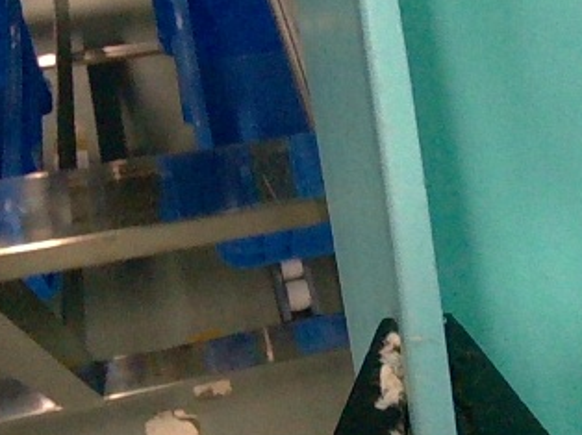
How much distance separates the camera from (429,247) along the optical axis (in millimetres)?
80

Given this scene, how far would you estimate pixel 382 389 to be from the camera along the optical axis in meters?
0.08

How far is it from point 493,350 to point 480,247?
0.03 m

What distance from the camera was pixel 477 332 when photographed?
17.6cm

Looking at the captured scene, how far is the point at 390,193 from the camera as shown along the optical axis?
7.8cm

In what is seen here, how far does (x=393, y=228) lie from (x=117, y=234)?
0.27 meters

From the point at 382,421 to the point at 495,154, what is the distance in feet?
0.40

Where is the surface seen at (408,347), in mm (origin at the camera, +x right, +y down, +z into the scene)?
(12, 13, 78)

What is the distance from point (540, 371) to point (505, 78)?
73 millimetres

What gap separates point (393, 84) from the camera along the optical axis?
0.237 feet

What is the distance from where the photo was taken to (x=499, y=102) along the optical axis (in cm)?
18.6

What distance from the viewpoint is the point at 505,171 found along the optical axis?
18.4 centimetres

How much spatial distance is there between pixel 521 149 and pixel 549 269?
0.03 meters

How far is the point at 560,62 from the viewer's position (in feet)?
0.62

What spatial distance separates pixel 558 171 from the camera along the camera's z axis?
18.6 cm

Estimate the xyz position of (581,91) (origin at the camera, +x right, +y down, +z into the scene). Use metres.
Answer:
(0.075, -0.033, 0.189)

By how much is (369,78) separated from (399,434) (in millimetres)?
35

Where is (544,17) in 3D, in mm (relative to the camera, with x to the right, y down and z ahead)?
(66, -52, 190)
